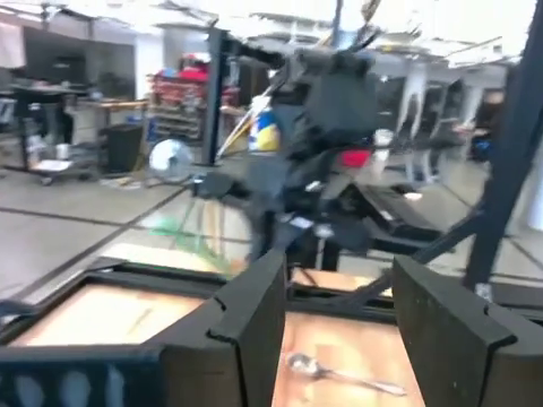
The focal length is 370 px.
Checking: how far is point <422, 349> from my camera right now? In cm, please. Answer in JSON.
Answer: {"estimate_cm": 8}
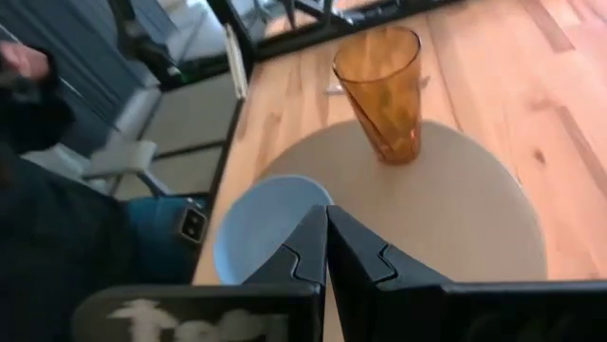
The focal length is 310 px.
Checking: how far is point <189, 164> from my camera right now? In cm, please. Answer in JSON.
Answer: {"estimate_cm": 200}
